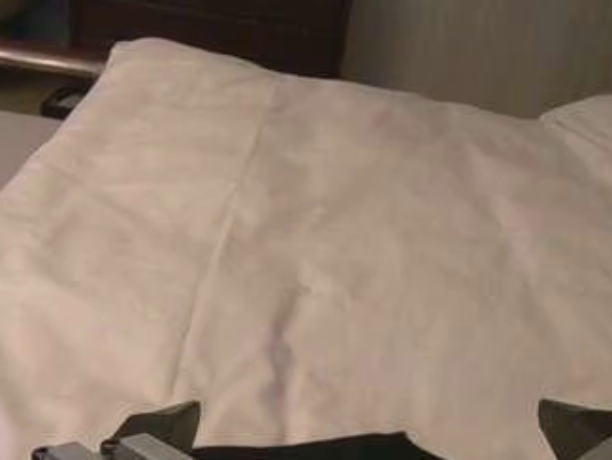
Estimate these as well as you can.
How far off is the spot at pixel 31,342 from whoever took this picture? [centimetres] Roughly 64.9 centimetres from the viewpoint.
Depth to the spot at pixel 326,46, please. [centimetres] 313.1 centimetres.
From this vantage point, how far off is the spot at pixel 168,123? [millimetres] About 1226 millimetres.
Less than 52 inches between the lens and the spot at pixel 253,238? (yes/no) yes
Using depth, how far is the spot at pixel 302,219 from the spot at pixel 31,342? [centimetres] My estimate is 40.6 centimetres.
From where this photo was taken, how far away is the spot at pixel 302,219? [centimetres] The spot at pixel 302,219 sits about 96.2 centimetres away.
